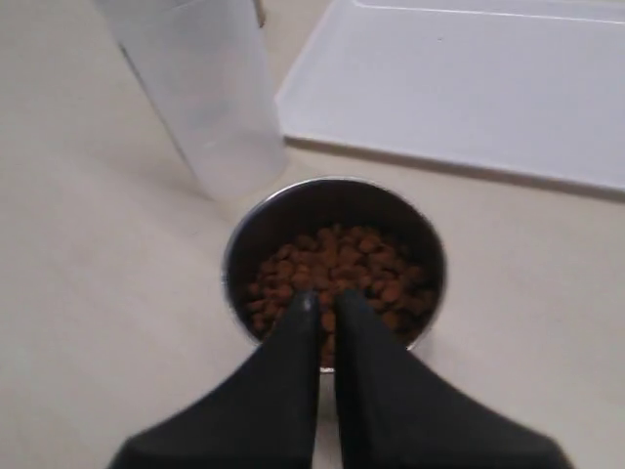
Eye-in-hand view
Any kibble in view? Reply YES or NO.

YES

